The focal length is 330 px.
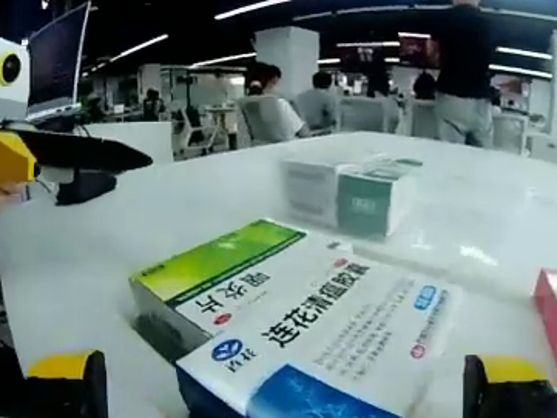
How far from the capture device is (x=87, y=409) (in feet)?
0.206

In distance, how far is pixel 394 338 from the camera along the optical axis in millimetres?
123

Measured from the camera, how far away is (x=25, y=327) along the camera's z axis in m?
0.155

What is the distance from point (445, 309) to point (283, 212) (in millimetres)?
236

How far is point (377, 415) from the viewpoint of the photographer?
8.7cm

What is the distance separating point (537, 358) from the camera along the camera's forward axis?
0.126 meters

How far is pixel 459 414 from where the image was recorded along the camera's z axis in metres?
0.107

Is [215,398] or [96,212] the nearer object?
[215,398]

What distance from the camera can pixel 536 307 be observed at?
0.168 metres

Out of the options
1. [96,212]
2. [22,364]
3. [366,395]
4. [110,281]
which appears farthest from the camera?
[96,212]

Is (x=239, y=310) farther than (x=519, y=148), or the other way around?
(x=519, y=148)

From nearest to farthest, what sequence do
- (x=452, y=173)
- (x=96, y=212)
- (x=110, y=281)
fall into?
(x=110, y=281) < (x=96, y=212) < (x=452, y=173)

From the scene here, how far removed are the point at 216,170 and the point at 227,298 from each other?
0.426 metres

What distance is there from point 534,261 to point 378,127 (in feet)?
8.500

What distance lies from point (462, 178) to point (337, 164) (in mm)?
340

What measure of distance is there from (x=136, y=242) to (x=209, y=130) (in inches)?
139.96

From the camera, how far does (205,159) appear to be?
26.21 inches

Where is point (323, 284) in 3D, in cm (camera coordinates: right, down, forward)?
(2.3, 3.9, 16.6)

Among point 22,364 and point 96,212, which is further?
point 96,212

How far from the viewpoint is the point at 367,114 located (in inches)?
105.29

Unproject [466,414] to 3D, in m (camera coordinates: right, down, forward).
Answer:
(0.060, 0.065, 0.076)

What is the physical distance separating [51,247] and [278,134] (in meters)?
1.603

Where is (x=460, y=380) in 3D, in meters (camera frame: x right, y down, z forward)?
(0.090, 0.084, 0.127)
